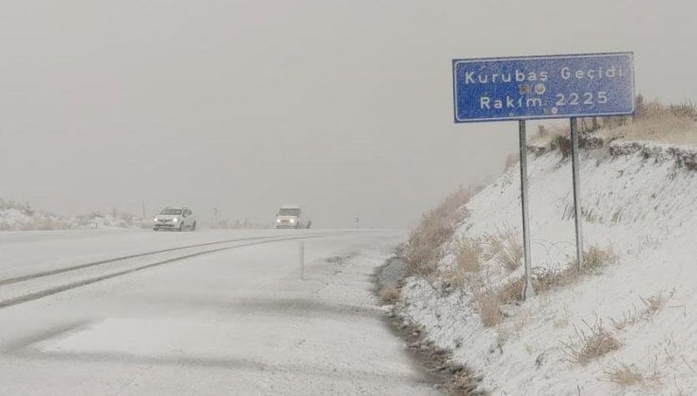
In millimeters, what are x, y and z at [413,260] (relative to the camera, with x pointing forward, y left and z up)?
(20062, -1914, -1832)

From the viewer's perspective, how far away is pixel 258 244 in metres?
29.0

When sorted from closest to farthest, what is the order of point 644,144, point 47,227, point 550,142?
point 644,144, point 550,142, point 47,227

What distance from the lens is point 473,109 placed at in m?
10.7

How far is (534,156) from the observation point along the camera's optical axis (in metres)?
22.2

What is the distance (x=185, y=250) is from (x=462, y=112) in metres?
16.5

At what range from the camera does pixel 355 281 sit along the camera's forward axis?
59.0 feet

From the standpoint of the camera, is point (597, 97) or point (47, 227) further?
point (47, 227)

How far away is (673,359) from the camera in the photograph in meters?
5.48

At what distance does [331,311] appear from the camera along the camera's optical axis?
12.7m

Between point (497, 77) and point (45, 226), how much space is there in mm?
35380

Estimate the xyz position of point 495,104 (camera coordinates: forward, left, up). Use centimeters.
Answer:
(1067, -229, 146)

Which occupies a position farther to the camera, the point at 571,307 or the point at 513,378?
the point at 571,307

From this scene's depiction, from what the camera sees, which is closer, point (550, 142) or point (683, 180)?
point (683, 180)

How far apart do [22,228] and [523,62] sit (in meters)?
35.4

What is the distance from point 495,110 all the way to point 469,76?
68cm

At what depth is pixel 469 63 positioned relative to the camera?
10.8 meters

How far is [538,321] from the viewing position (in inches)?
333

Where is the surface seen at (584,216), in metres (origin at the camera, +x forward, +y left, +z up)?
(13.55, -4.66, -0.36)

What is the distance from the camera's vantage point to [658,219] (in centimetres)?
1039

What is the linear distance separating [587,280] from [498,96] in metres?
3.17

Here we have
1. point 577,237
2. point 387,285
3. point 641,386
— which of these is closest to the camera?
point 641,386

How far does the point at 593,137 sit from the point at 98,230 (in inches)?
1036
